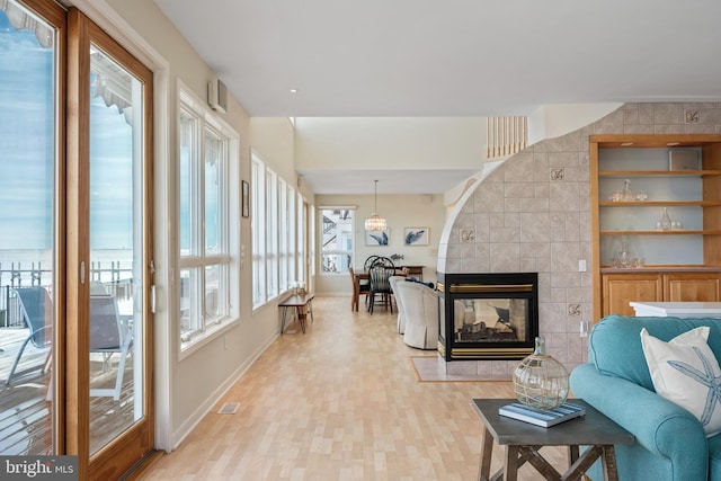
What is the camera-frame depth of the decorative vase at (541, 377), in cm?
198.6
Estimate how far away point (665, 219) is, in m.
5.020
